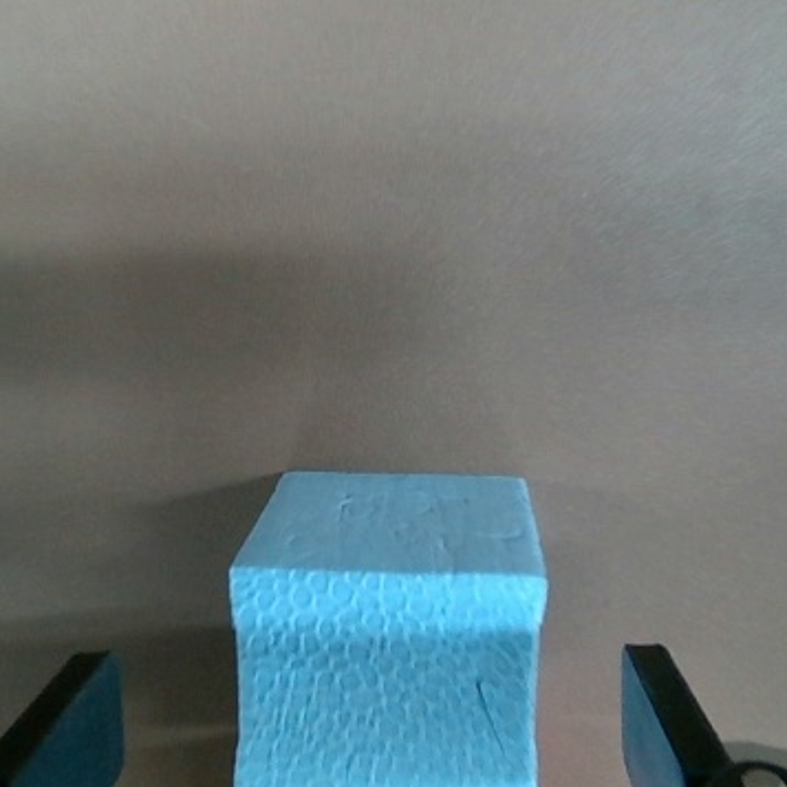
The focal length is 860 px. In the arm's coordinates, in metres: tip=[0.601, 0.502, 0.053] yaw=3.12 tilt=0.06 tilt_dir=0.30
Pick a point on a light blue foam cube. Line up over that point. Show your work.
Light blue foam cube: pixel (386, 640)
Spot straight below the gripper: (372, 664)
Error right in the image ≈ 0.004 m
Error up in the image ≈ 0.008 m
Image right, in the arm's axes = (cos(yaw), sin(yaw)) = (cos(3.12), sin(3.12)) = (-1.000, 0.022)
Image up, in the arm's axes = (-sin(yaw), cos(yaw)) = (-0.022, -1.000)
Move = error right × image right + error up × image up = 0.004 × (-1.000, 0.022) + 0.008 × (-0.022, -1.000) = (-0.004, -0.008) m
Target = tip + move = (0.601, 0.502) + (-0.004, -0.008) = (0.597, 0.494) m
Distance to move = √((-0.004)² + (-0.008)²) = 0.009 m
Lined up before the move (within 0.02 m)? 0.009 < 0.02, so yes
